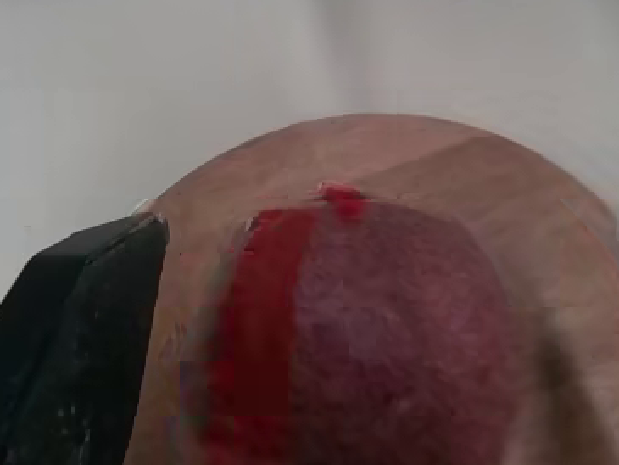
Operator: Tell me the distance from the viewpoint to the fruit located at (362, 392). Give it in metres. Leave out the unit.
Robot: 0.098
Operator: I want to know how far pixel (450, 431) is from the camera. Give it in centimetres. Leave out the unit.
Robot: 10.1
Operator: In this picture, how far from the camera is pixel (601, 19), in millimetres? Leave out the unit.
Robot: 191
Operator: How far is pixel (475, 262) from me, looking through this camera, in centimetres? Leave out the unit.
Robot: 11.6
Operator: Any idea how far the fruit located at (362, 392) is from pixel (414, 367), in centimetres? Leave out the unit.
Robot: 0.9
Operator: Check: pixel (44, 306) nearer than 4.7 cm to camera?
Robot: no
